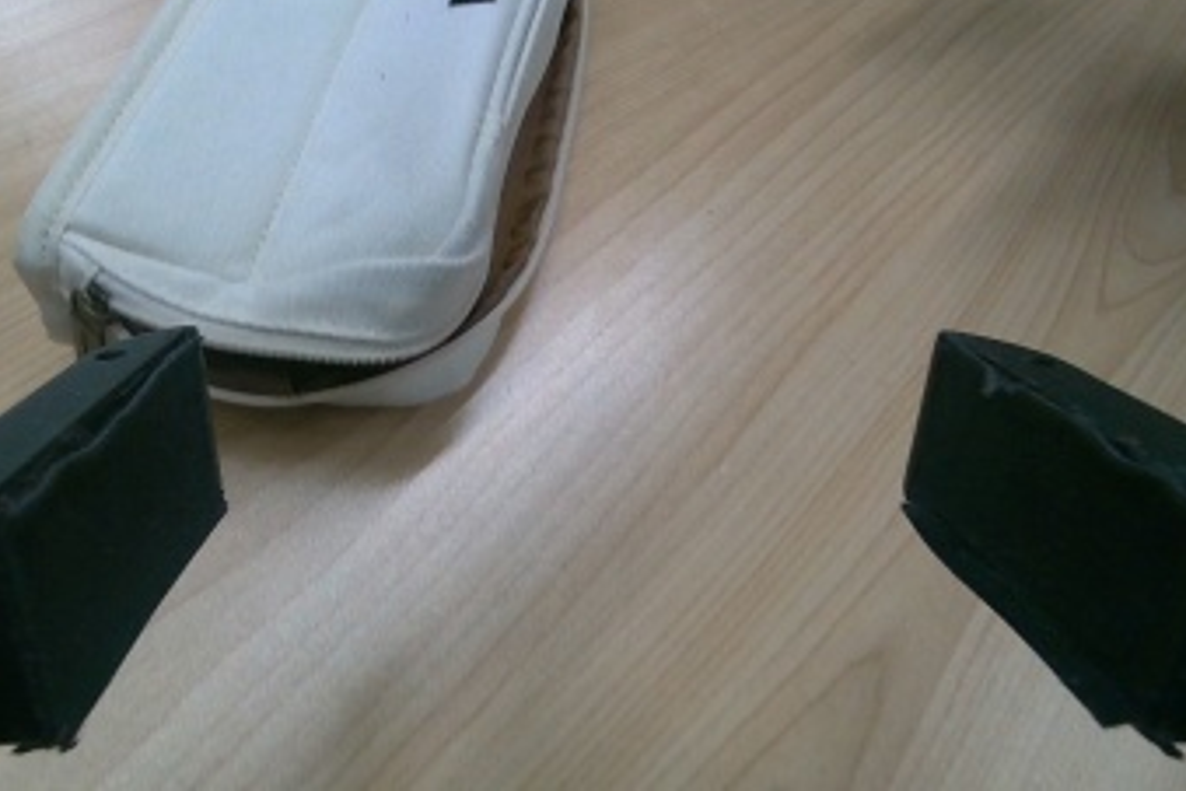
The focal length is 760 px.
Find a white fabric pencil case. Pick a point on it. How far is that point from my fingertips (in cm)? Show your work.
Where the fingertips would meet: pixel (583, 414), depth ≈ 11.2 cm
White fabric pencil case: pixel (295, 204), depth ≈ 16.5 cm
Forward = object depth − fingertip depth = 16.5 − 11.2 = 5.3 cm
Right of the fingertips ≈ -5.8 cm
Down from the fingertips ≈ -4.3 cm
Straight-line distance = √(forward² + right² + down²) = √(5.3² + (-5.8)² + (-4.3)²) = 9.0 cm
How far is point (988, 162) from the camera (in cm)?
25.6
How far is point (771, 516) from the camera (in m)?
0.182
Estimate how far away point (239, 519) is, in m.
0.171
